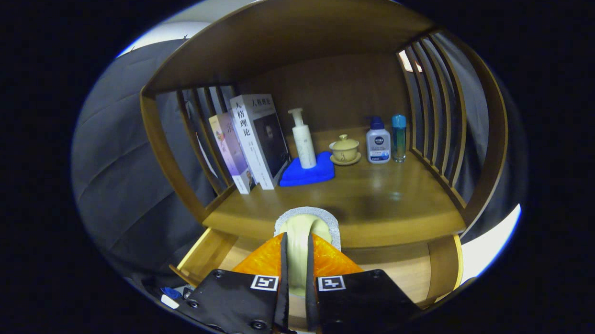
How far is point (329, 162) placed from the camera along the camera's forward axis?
1.338 ft

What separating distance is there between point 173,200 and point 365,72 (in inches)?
42.48

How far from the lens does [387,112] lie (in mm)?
377

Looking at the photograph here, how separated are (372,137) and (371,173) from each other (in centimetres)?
10.1

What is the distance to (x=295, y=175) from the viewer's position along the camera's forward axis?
1.253ft

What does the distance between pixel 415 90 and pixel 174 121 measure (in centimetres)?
110.1

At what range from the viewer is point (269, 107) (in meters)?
0.408

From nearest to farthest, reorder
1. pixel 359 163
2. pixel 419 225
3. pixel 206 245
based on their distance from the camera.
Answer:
pixel 419 225, pixel 206 245, pixel 359 163

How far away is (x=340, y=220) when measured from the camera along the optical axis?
236mm

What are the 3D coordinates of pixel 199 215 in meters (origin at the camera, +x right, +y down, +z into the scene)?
(-0.230, 0.127, 0.300)

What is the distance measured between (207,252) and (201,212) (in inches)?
4.40

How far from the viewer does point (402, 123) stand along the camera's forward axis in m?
0.301

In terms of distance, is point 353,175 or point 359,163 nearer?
point 353,175

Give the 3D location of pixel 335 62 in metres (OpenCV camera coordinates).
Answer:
(0.106, -0.347, 0.343)

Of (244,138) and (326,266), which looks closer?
(326,266)

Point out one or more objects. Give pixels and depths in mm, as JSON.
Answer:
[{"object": "open drawer", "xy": [216, 254], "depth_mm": 280}]

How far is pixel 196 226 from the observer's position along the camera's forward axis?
74.5 centimetres

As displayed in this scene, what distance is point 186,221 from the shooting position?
0.700 metres
